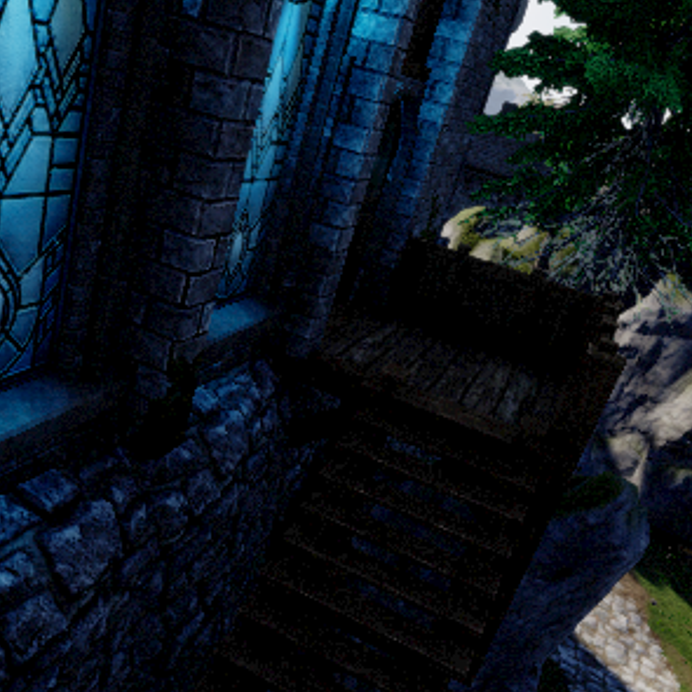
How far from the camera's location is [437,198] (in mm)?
13991

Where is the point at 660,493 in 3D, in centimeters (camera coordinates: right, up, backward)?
(1029, -507, -2616)

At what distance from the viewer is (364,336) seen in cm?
963

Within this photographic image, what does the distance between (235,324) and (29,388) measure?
8.40 ft

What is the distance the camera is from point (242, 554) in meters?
7.57

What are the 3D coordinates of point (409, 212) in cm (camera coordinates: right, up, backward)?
(77, 175, -1043)

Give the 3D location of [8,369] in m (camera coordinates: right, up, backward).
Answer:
(-1.97, -0.14, -4.15)

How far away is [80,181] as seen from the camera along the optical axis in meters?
4.23

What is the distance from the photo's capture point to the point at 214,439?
6277mm

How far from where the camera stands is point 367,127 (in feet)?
24.1

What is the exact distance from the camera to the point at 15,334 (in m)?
4.10

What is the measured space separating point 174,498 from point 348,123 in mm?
3960

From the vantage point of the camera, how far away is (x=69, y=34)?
376 centimetres

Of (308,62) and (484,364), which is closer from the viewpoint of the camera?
(308,62)

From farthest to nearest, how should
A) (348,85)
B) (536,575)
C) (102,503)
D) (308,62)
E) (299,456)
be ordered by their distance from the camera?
1. (536,575)
2. (299,456)
3. (348,85)
4. (308,62)
5. (102,503)

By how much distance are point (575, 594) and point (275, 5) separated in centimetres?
1006

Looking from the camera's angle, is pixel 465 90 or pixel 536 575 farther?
pixel 465 90

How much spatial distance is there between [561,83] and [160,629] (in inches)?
420

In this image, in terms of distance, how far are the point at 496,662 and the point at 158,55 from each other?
1052 centimetres

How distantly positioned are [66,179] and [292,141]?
3.17 meters

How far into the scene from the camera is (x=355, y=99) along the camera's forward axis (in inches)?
288

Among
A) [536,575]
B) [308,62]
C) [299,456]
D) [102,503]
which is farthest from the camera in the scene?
[536,575]
